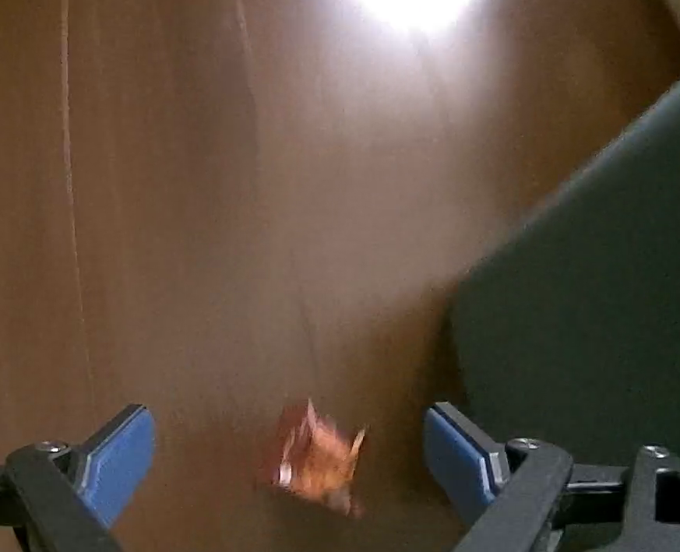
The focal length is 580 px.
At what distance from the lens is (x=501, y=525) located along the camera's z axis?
73mm

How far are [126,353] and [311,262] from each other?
0.12 m

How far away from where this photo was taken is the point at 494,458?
100mm

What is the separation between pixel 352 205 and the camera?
1.223 ft

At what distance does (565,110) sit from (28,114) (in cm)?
39.2

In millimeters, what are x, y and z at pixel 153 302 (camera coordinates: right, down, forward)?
(-110, 16, 336)

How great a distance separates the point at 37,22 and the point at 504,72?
1.152 ft

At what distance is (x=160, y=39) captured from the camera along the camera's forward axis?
371mm

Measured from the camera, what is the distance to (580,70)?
1.426 feet

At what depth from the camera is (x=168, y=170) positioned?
0.35 metres

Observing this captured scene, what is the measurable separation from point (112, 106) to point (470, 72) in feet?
0.84

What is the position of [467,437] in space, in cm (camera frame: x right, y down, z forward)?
(2.6, 3.2, 11.3)

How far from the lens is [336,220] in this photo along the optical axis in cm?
36.8

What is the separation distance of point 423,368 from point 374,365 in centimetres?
3.2

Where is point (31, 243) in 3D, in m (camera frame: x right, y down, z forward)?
(-0.189, -0.020, 0.325)

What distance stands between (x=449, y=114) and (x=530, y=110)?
0.223 ft

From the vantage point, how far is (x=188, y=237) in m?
0.35

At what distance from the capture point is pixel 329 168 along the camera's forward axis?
0.38m
